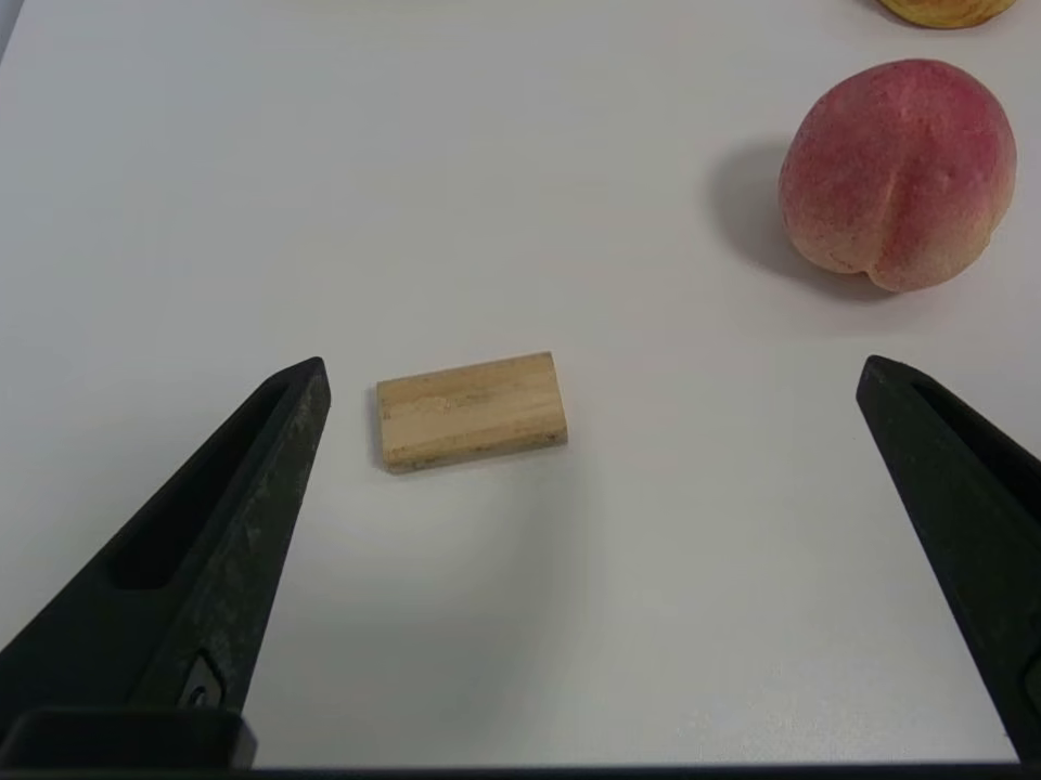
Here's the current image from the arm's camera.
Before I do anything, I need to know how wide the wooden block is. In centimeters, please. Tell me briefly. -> Best guess: 3cm.
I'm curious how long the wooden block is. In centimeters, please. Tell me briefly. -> 6cm.
